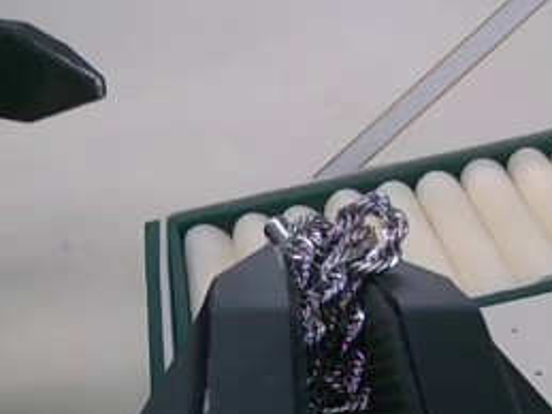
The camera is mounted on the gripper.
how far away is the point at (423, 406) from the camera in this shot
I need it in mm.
About 68 millimetres
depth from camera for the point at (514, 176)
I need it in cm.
About 24.6 centimetres
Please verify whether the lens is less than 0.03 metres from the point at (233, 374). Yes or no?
No
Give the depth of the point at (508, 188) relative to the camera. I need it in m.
About 0.240 metres
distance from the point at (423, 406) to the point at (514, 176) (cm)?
About 18.9 centimetres
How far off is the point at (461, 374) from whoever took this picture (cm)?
About 7.2 centimetres
